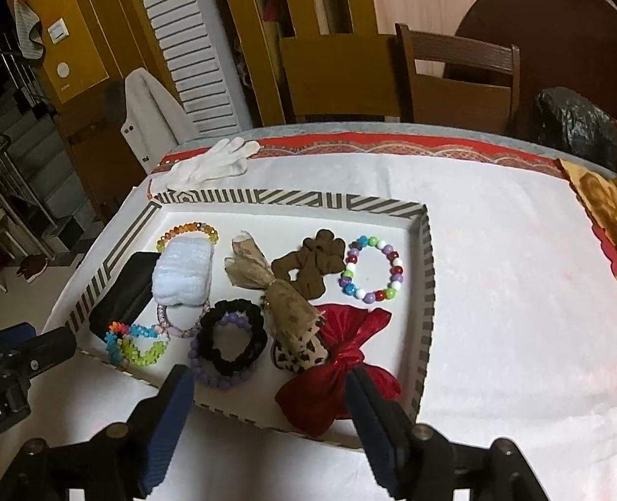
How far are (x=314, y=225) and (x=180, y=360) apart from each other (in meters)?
0.19

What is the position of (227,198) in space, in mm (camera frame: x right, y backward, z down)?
(-94, -345, -63)

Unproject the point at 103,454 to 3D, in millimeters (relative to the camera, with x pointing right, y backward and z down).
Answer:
(-52, -51, 51)

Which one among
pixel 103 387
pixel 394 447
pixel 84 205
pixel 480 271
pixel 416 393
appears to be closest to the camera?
pixel 394 447

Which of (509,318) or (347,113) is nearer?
(509,318)

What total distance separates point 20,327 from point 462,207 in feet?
1.45

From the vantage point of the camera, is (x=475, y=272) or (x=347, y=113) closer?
(x=475, y=272)

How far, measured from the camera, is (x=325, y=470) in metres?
0.17

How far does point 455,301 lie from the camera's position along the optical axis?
0.25 metres

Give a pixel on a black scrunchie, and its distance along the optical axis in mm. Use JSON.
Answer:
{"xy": [231, 341], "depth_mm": 240}

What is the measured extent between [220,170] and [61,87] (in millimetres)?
988

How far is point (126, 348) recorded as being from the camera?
0.23 m

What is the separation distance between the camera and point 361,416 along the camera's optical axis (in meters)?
0.09

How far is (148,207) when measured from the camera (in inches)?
13.76

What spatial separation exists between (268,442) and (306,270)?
14.6 cm

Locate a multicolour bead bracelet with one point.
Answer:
(371, 270)

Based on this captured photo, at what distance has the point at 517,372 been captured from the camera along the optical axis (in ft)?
0.64

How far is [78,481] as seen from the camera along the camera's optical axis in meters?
0.04

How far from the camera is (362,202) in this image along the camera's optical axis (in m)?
0.30

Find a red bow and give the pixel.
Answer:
(339,371)

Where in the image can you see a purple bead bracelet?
(221, 378)
